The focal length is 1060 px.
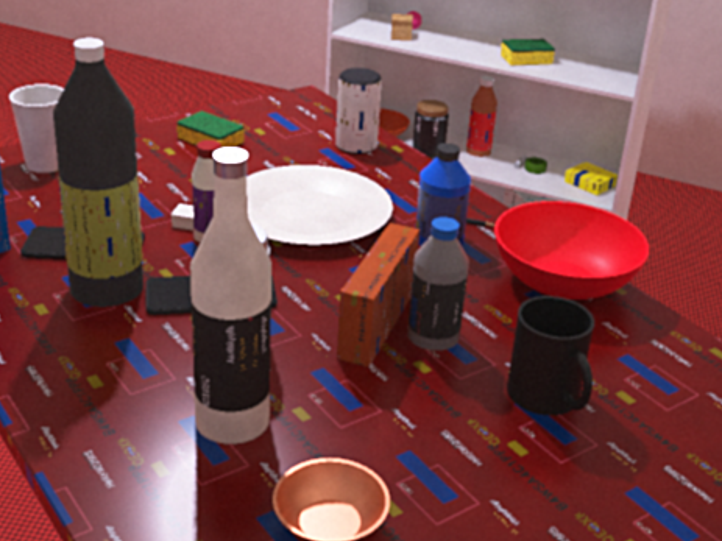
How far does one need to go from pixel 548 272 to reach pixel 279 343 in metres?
0.330

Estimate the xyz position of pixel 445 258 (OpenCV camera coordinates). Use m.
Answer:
(0.093, -0.014, 1.166)

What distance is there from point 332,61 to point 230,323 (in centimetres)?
141.9

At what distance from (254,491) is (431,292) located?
1.016ft

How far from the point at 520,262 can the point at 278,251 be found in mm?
321

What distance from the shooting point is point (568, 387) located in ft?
3.656

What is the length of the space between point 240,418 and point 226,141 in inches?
26.87

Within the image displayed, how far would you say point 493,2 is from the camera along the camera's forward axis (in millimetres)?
2276

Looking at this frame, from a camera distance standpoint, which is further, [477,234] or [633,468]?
[477,234]

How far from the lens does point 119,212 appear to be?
1.204m

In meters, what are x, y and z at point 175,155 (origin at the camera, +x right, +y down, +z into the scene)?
(-0.284, -0.177, 1.619)

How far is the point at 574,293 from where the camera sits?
4.194ft

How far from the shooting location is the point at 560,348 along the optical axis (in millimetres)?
1084

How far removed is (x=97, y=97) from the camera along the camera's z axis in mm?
1137

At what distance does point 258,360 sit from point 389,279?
0.716 ft

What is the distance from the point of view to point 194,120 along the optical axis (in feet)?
5.452

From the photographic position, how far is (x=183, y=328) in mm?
1231

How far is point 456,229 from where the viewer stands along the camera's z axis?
1.161m

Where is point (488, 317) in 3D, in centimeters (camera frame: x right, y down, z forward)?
(15.5, 5.7, 128.4)
